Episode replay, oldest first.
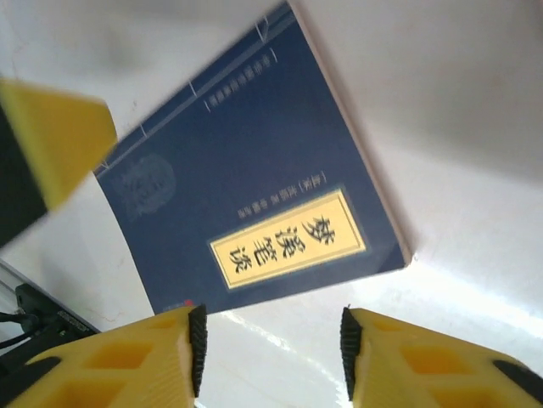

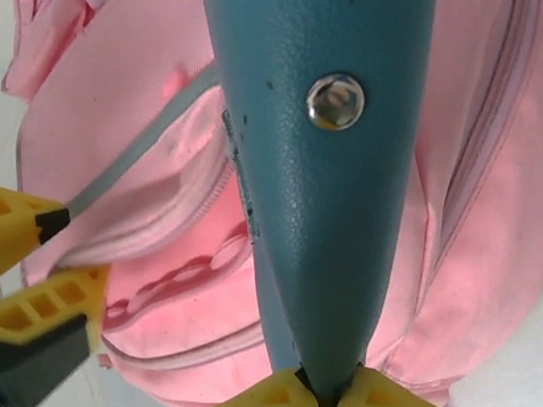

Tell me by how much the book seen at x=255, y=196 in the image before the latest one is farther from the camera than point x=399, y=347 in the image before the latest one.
11.9 cm
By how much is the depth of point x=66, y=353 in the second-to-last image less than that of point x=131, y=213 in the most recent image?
16.7 cm
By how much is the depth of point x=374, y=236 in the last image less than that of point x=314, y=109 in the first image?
8.4 cm
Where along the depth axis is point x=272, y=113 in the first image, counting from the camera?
16.7 cm
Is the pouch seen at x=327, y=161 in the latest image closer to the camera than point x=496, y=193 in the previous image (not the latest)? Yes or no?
yes
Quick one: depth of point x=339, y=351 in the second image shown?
7.9 cm
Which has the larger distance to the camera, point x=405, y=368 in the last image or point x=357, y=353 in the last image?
point x=405, y=368 in the last image
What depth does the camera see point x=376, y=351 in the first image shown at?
7.2 cm
